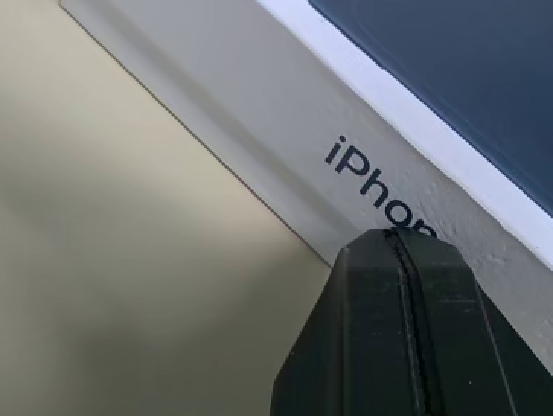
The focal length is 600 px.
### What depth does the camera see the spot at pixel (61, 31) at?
14.1cm

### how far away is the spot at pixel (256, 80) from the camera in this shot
10.2cm

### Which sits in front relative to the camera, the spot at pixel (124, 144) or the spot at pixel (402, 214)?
The spot at pixel (402, 214)

